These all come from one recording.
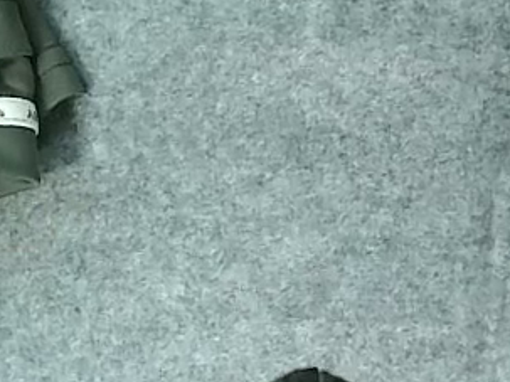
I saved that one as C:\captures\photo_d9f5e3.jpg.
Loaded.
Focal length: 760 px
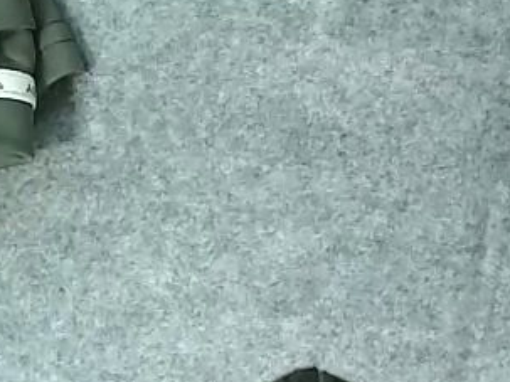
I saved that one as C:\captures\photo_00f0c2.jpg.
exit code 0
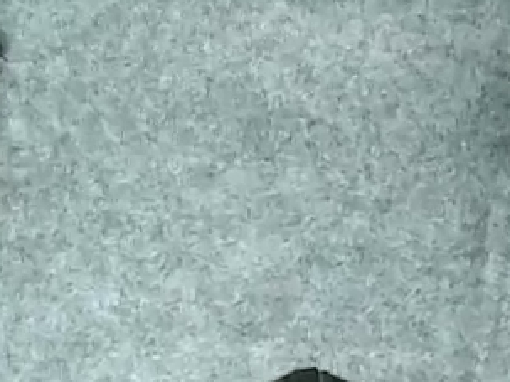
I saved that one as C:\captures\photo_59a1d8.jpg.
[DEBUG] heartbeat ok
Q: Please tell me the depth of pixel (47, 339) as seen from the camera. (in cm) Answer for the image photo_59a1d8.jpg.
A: 24.3 cm
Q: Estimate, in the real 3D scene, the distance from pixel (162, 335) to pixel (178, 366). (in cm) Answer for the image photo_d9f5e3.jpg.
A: 1.3 cm
